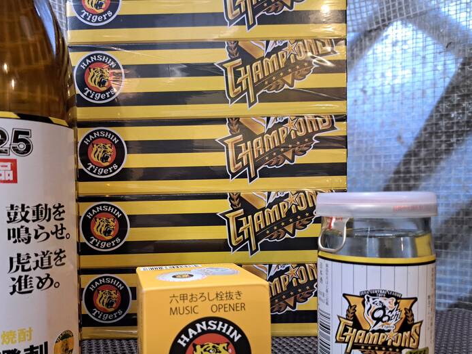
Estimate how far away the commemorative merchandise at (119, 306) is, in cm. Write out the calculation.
Opposite edges: (80, 305), (317, 299)
Real size ≈ 22.6 cm
Apparent size = √((317 − 80)² + (305 − 299)²) = 237 px
Focal length ≈ 400 px
Depth = focal length × real size ÷ apparent size = 400 × 22.6 ÷ 237 = 38.1 cm
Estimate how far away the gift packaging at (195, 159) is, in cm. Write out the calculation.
Opposite edges: (77, 157), (346, 152)
Real size ≈ 25.2 cm
Apparent size = √((346 − 77)² + (157 − 152)²) = 269 px
Depth = focal length × real size ÷ apparent size = 400 × 25.2 ÷ 269 = 37.5 cm
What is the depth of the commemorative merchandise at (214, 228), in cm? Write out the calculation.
Opposite edges: (78, 233), (321, 223)
Real size ≈ 23.0 cm
Apparent size = √((321 − 78)² + (233 − 223)²) = 243 px
Depth = focal length × real size ÷ apparent size = 400 × 23.0 ÷ 243 = 37.9 cm
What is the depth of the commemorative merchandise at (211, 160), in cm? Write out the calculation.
Opposite edges: (77, 158), (346, 151)
Real size ≈ 25.3 cm
Apparent size = √((346 − 77)² + (158 − 151)²) = 269 px
Depth = focal length × real size ÷ apparent size = 400 × 25.3 ÷ 269 = 37.6 cm
